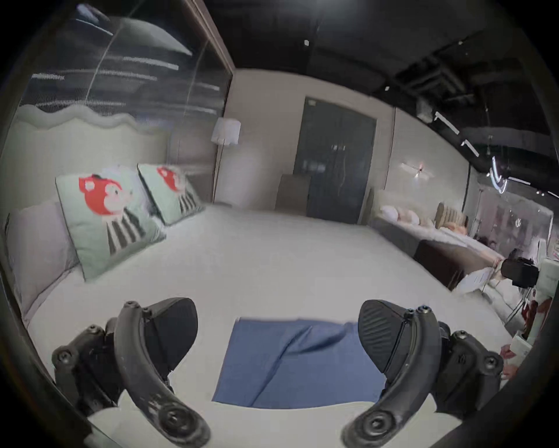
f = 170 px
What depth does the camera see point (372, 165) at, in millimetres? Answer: approximately 2766 millimetres
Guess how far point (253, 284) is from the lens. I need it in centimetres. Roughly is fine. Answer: approximately 48 centimetres
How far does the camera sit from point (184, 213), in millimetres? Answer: approximately 873 millimetres
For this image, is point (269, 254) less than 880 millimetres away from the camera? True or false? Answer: true
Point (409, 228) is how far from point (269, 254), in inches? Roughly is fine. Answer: approximately 91 inches
